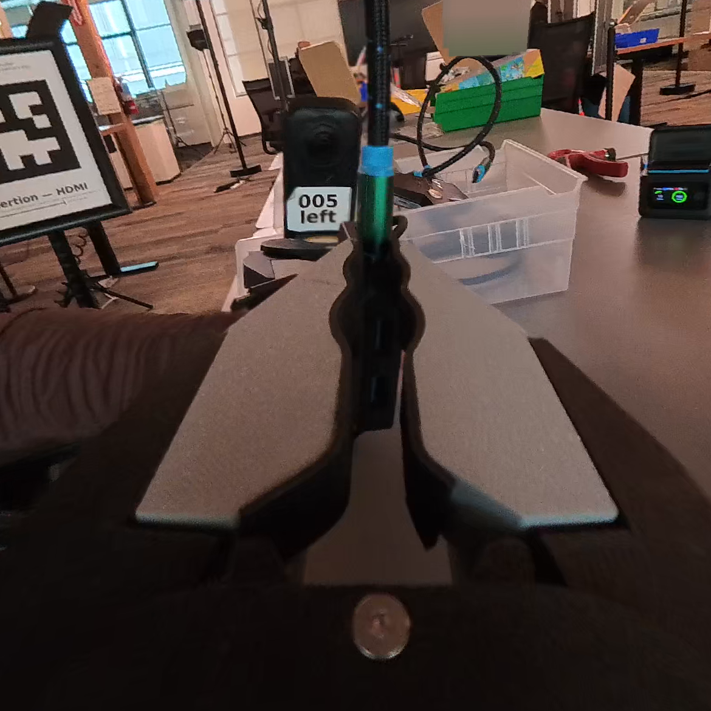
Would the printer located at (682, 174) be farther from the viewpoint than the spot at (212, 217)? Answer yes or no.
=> no
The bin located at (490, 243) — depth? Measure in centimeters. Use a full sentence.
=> From the lens, the bin located at (490, 243) is about 38.9 centimeters away.
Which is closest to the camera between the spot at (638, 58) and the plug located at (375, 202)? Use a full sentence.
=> Of the spot at (638, 58) and the plug located at (375, 202), the shallower in depth is the plug located at (375, 202).
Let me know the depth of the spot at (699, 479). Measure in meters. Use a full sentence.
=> In this image, the depth of the spot at (699, 479) is roughly 0.245 meters.
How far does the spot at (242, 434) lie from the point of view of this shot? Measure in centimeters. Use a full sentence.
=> The distance between the lens and the spot at (242, 434) is 7.8 centimeters.
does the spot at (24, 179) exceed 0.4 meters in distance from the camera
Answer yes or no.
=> yes
